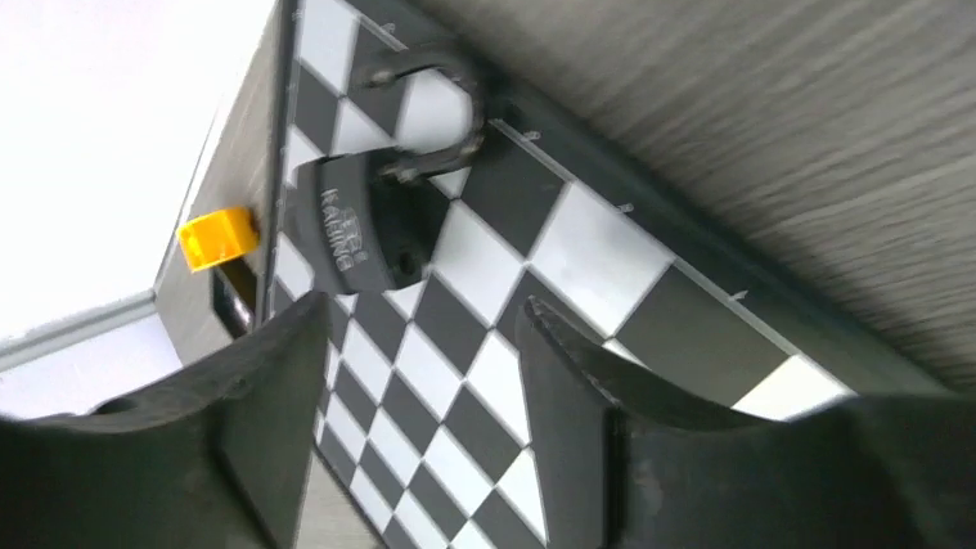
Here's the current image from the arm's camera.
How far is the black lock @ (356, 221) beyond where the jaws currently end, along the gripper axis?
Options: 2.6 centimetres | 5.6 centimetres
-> 5.6 centimetres
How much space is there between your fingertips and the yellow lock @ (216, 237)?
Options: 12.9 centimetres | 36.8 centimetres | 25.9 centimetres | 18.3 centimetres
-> 25.9 centimetres
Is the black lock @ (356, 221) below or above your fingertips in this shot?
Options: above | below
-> above
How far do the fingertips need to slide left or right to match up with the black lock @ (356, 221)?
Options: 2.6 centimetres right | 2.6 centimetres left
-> 2.6 centimetres left
